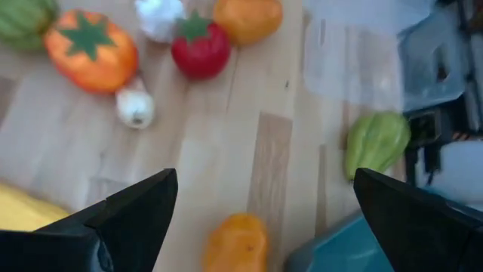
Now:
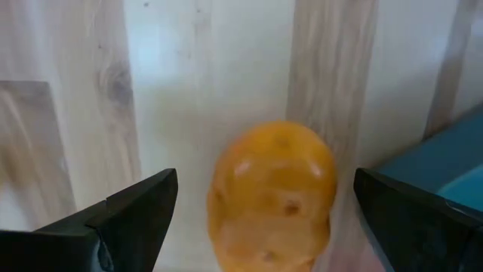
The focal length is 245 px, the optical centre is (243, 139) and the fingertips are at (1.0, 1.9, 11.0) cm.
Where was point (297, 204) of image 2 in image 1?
[253, 245]
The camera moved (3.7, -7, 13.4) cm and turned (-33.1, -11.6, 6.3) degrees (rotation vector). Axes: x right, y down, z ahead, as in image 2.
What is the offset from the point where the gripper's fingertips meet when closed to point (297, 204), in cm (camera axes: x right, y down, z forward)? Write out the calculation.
In image 1: (253, 245)
Lens distortion: small
With the camera's turn undone = (253, 245) rotated by (33.1, 11.6, -6.3) degrees = (306, 93)
Parallax in y = 93 - 204 = -111 px
Pixels from centre = 93 - 139 = -46 px
Depth = (focal length * move down - pixels from centre * move ahead) / parallax = (245 * (-7) - (-46) * 13.4) / (-111) = (-1715 - (-616.4)) / (-111) = -1098.6 / (-111) = 9.9 cm
Right of the camera = (x - centre x) * depth / focal length = (297 - 243) * 9.9 / 245 = 2.2 cm
Down from the camera = (y - centre y) * depth / focal length = (204 - 139) * 9.9 / 245 = 2.6 cm
From the fingertips = (right, down, depth) - fingertips = (2.2, 2.6, 9.9) - (1.0, 1.9, 11.0) = (1.2, 0.7, -1.1) cm
Is that point where the fingertips would close? yes
